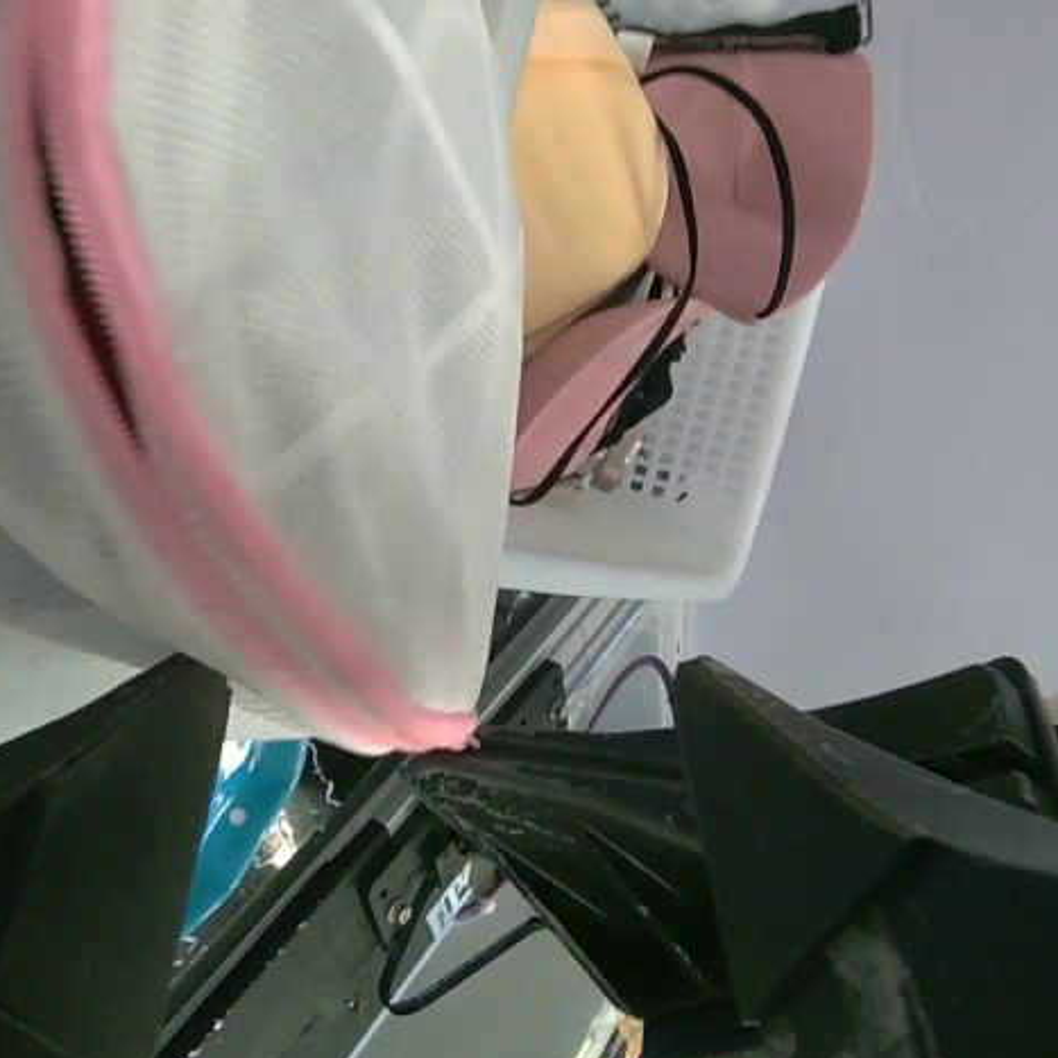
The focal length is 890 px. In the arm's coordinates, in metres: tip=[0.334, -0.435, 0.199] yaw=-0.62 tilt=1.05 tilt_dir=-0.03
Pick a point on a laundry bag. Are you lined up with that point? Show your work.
Laundry bag: at (132, 293)
Going straight down, the gripper lands at: (396, 646)
Gap right in the picture: about -0.043 m
Gap up in the picture: about 0.063 m
Picture right, in the arm's axes = (cos(yaw), sin(yaw)) = (cos(-0.62), sin(-0.62)) = (0.814, -0.581)
Picture up, in the arm's axes = (-sin(yaw), cos(yaw)) = (0.581, 0.814)
Move = gap right * picture right + gap up * picture up = -0.043 * (0.814, -0.581) + 0.063 * (0.581, 0.814) = (0.002, 0.076) m
Goal = tip + move = (0.334, -0.435) + (0.002, 0.076) = (0.336, -0.359) m
Distance to move = sqrt(0.002^2 + 0.076^2) = 0.076 m
Lined up (within 0.02 m)? 0.076 >= 0.02, so no
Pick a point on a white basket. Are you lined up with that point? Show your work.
White basket: at (667, 538)
Going straight down, the gripper lands at: (396, 646)
Gap right in the picture: about 0.359 m
Gap up in the picture: about -0.102 m, ignoring height (the point only appears above the landing spot because of the viewpoint)
Picture right, in the arm's axes = (cos(yaw), sin(yaw)) = (cos(-0.62), sin(-0.62)) = (0.814, -0.581)
Picture up, in the arm's axes = (-sin(yaw), cos(yaw)) = (0.581, 0.814)
Move = gap right * picture right + gap up * picture up = 0.359 * (0.814, -0.581) + (-0.102) * (0.581, 0.814) = (0.233, -0.292) m
Goal = tip + move = (0.334, -0.435) + (0.233, -0.292) = (0.567, -0.727) m
Distance to move = sqrt(0.233^2 + (-0.292)^2) = 0.374 m
Lined up (within 0.02 m)? 0.374 >= 0.02, so no
